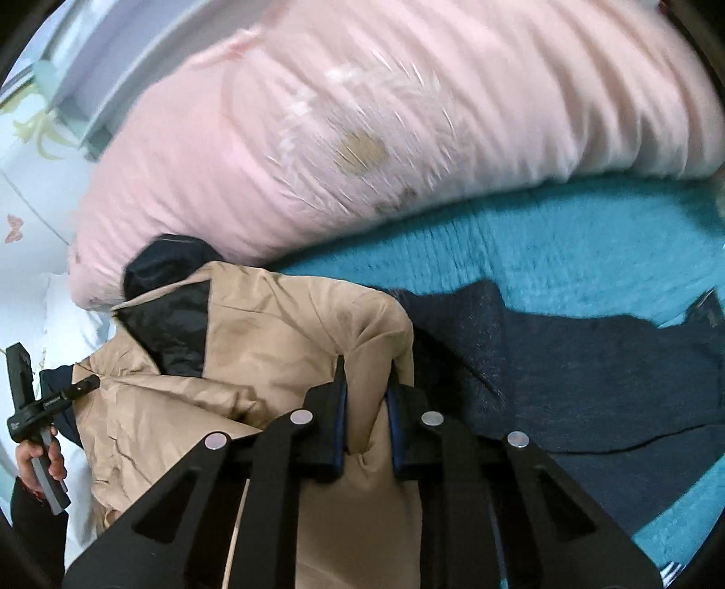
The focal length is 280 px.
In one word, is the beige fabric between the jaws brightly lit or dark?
Bright
Can you tell me whether the surface at [480, 208] or the dark navy garment at pixel [567, 376] is closer to the camera?
the dark navy garment at pixel [567, 376]
Is it the surface at [317, 378] or the surface at [334, 472] that's closer to the camera?
the surface at [334, 472]
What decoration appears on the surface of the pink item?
It bears a pale floral or wreath-like design with a yellowish centre.
By what amount is the surface at [282, 183] deeper than the surface at [292, 500]?
~13.4 cm
Quick one: depth of the teal bedspread at pixel [567, 254]?
~18.5 cm
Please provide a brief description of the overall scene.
A gripper with black jaws is positioned over a beige and dark navy fabric item lying on a blue textured cover. A pink cushion-like item rests behind it, and at the left a person's hand holds a second black gripping device near the fabric.
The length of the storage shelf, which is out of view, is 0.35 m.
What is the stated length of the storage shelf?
The stated length of the storage shelf is 0.35 m.
